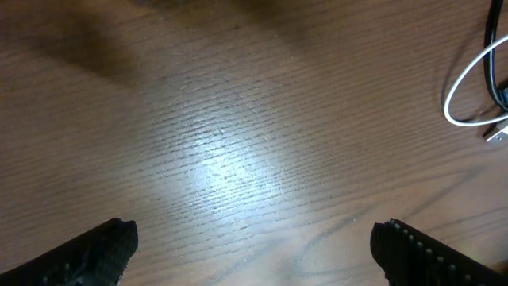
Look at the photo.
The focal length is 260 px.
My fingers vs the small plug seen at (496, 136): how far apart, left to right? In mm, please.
Probably 203 mm right.
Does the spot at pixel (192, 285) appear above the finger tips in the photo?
No.
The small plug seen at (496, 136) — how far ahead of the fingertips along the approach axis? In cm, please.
About 12.5 cm, forward only.
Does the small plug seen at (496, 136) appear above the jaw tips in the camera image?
Yes.
